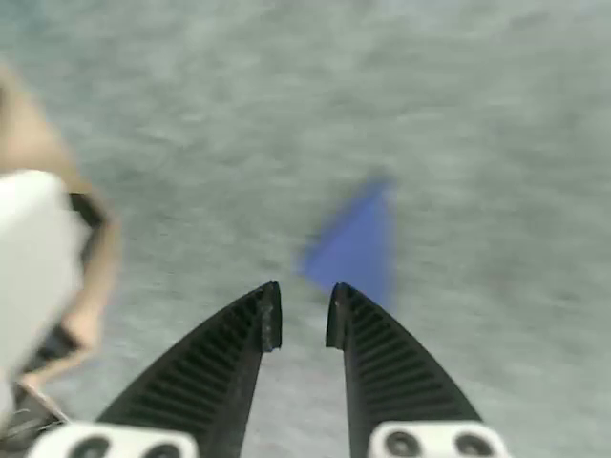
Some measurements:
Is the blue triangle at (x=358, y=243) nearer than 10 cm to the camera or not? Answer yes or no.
No

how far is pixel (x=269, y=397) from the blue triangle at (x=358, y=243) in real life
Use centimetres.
9.9

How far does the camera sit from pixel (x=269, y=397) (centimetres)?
22.2

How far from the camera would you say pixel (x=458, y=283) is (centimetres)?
19.4

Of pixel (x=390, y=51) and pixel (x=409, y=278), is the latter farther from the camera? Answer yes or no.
Yes

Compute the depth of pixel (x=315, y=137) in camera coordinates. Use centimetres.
15.8

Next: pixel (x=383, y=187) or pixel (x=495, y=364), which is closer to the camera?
pixel (x=383, y=187)

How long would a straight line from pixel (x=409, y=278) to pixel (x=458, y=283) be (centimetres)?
2.3

